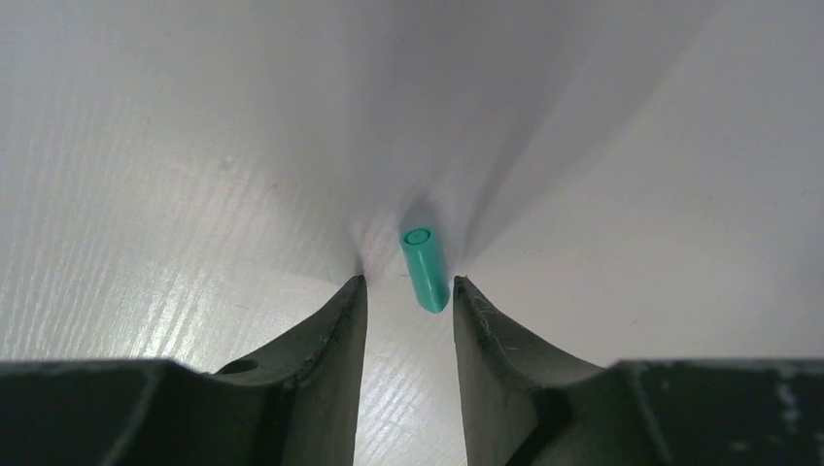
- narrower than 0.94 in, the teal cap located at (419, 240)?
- yes
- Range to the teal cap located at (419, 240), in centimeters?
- About 14.0 cm.
